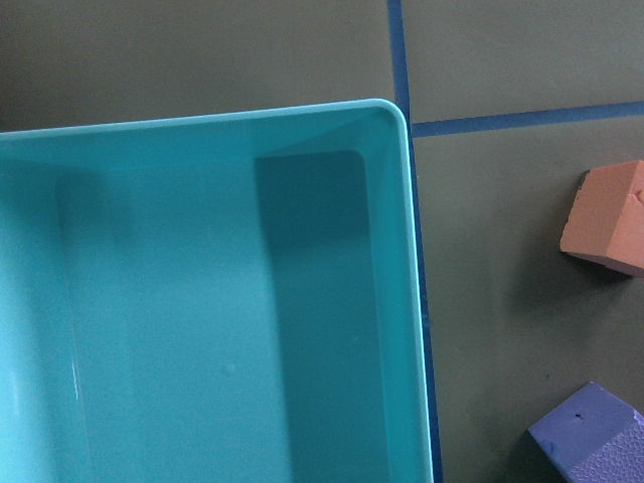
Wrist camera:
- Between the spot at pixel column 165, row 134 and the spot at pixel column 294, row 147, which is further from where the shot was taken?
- the spot at pixel column 294, row 147
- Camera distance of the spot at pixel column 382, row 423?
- 13.5 inches
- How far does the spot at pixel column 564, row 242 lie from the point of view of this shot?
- 13.1 inches
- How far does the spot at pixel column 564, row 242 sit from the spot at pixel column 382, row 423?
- 7.2 inches
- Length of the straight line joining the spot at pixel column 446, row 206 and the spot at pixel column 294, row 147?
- 4.6 inches
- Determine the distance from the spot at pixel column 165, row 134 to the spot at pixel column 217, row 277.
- 4.7 inches
